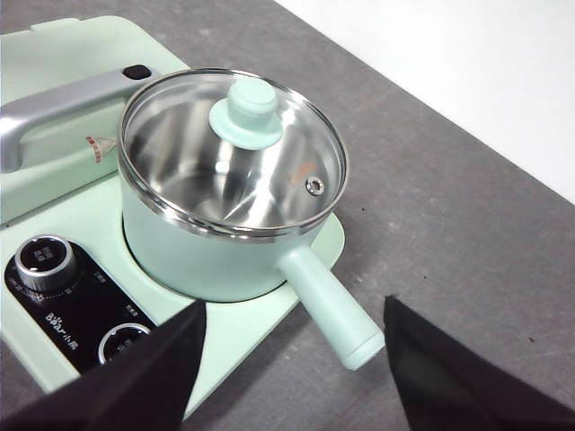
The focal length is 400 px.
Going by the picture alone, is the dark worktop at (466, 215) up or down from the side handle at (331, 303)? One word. Up
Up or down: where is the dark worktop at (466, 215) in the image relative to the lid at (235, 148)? Down
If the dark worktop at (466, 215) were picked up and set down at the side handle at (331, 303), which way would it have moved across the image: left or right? Left
